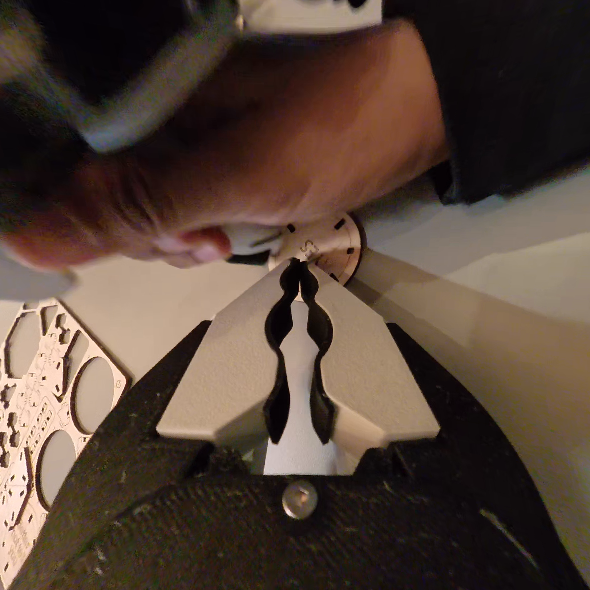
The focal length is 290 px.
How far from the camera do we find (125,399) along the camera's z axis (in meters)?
0.072

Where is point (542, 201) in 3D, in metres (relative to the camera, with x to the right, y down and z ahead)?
(0.097, -0.036, 0.112)

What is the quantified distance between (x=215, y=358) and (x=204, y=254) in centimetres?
4.5

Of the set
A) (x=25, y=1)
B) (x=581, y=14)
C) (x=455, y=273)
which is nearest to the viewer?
(x=25, y=1)

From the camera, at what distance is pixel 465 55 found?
7.8 centimetres

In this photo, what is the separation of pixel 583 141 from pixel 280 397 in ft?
0.417

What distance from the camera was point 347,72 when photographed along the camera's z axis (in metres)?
0.076

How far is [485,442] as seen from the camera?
2.41 inches

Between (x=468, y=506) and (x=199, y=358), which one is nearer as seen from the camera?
(x=468, y=506)

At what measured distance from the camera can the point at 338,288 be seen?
0.376ft

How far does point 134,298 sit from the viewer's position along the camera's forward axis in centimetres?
22.0

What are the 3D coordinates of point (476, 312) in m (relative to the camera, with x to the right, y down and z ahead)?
(0.073, 0.007, 0.115)

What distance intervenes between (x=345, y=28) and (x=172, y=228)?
0.184m

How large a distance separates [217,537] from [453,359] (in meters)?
0.104

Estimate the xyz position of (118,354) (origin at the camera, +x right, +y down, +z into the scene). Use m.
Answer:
(-0.126, 0.043, 0.214)

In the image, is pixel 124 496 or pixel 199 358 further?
pixel 199 358

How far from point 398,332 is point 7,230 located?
0.331 ft

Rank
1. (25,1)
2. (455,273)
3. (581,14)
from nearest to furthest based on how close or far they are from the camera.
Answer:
1. (25,1)
2. (581,14)
3. (455,273)

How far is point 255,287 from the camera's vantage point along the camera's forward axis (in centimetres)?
11.5

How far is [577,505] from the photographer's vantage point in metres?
0.089

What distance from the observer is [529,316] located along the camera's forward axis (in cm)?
10.6

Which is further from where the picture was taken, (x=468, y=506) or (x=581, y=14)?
(x=581, y=14)

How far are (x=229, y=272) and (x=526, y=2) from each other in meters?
0.159
